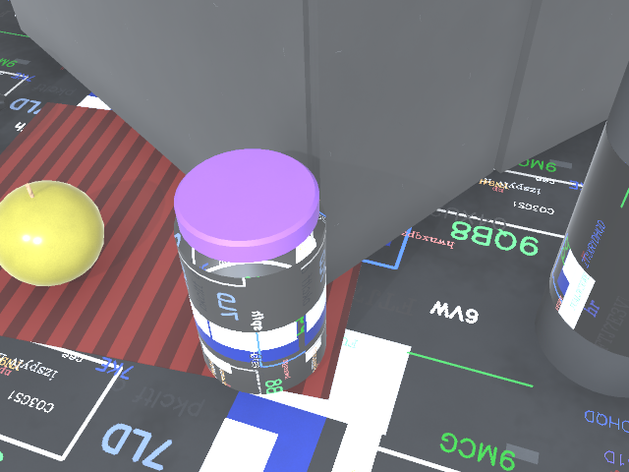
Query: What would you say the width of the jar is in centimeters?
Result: Around 7.4 centimetres
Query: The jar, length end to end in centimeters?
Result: Around 14.3 centimetres
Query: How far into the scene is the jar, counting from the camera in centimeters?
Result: Around 31.2 centimetres
